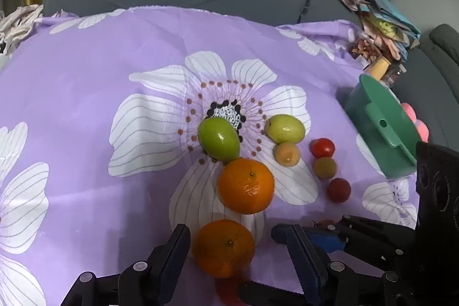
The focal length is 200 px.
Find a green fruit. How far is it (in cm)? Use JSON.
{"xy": [219, 140], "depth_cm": 16.8}
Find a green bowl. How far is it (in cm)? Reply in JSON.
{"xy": [391, 136], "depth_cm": 20.1}
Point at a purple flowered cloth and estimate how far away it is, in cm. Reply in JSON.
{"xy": [94, 161], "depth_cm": 12.9}
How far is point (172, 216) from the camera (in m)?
0.131
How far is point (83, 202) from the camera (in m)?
0.114
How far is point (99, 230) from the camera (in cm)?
10.9
